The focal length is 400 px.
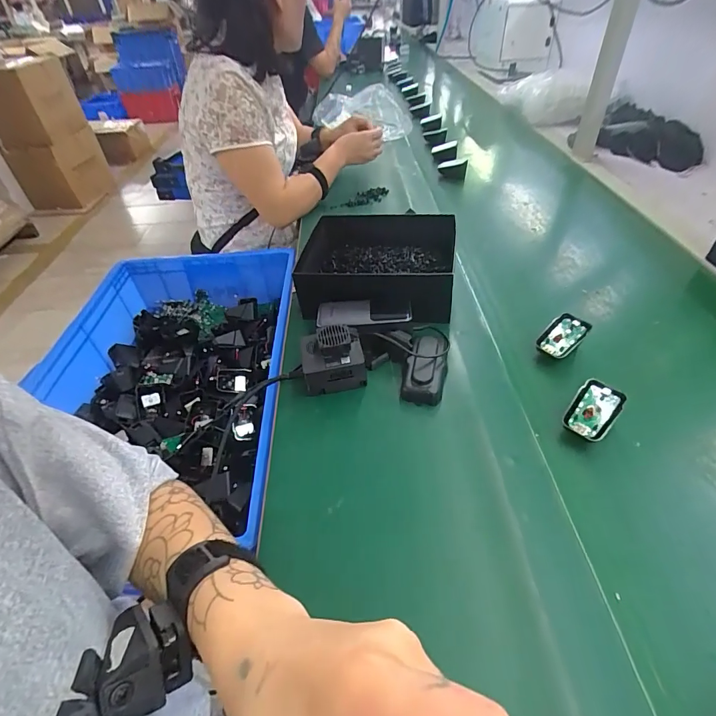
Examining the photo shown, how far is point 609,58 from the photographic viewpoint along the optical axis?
32.66 inches

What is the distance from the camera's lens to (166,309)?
0.918 m

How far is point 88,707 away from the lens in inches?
7.62

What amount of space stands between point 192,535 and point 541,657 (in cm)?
28.3

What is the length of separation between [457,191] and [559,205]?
337 mm

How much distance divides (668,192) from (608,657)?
46.19 inches

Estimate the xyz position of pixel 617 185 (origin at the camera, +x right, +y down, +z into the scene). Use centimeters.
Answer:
(71.0, -47.4, 110.9)

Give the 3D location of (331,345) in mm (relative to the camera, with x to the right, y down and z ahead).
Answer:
(-34, -15, 508)

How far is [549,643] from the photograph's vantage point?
320mm

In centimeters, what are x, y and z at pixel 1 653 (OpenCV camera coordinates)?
(-14.9, 12.3, 16.9)

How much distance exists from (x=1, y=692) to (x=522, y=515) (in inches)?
14.83

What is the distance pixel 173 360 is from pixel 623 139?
1.317m

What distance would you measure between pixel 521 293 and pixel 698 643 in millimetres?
944

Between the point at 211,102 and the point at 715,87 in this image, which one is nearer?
the point at 211,102

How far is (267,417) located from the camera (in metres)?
0.546

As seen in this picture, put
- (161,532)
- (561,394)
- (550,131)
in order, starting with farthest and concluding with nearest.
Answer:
(550,131) → (561,394) → (161,532)

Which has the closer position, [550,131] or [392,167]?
[392,167]

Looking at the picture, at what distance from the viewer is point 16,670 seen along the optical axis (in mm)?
172

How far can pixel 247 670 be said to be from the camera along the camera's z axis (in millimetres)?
175

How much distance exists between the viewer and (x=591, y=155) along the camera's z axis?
1.070 m

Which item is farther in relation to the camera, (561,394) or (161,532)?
(561,394)

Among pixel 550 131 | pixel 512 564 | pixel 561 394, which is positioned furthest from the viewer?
pixel 550 131

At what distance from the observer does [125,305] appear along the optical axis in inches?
33.83
